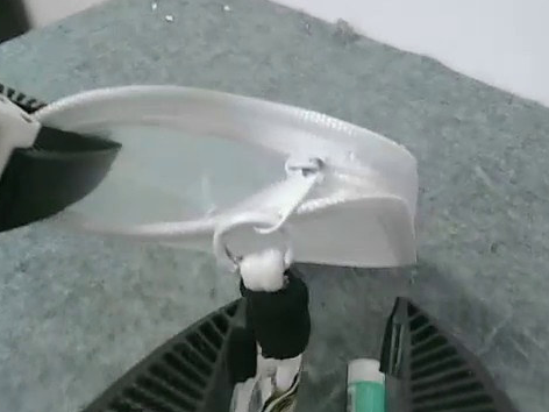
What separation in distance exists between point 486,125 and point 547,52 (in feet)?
0.302

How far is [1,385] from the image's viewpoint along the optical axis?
0.992 feet

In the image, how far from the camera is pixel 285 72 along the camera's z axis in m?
0.457

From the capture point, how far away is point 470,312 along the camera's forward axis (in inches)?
11.73

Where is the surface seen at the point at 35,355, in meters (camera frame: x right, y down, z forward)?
(-0.138, 0.087, 0.312)

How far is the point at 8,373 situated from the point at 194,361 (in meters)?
0.252

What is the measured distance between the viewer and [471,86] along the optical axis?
0.437 m

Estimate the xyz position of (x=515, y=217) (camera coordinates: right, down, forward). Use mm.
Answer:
(158, 7, 337)

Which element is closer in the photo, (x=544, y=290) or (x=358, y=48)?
(x=544, y=290)

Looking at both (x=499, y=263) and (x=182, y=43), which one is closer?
(x=499, y=263)

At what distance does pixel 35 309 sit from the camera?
333 millimetres

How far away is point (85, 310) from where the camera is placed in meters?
0.328

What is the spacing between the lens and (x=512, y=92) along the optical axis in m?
0.460

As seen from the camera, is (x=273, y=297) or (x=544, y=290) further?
(x=544, y=290)

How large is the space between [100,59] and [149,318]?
0.922 feet

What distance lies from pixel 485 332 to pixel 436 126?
0.172 metres

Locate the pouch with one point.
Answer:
(208, 175)

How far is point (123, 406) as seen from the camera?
0.291ft
